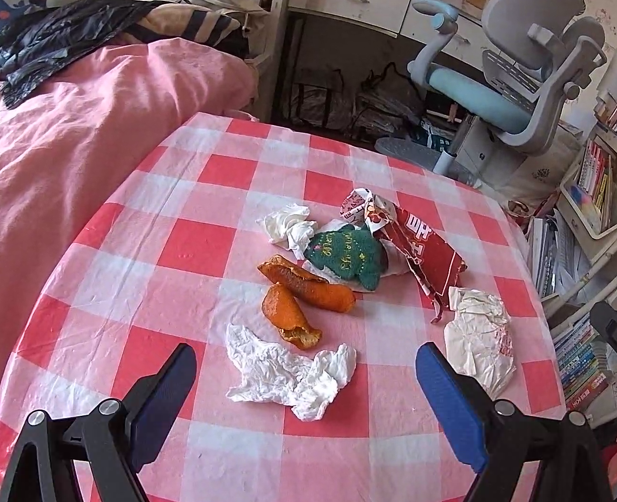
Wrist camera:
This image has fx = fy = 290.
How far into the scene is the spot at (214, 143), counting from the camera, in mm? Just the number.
336
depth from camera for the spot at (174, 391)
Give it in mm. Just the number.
84
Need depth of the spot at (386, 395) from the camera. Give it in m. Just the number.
0.184
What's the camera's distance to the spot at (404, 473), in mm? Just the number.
146
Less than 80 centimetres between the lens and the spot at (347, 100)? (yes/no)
No.
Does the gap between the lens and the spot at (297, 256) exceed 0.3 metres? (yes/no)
No.
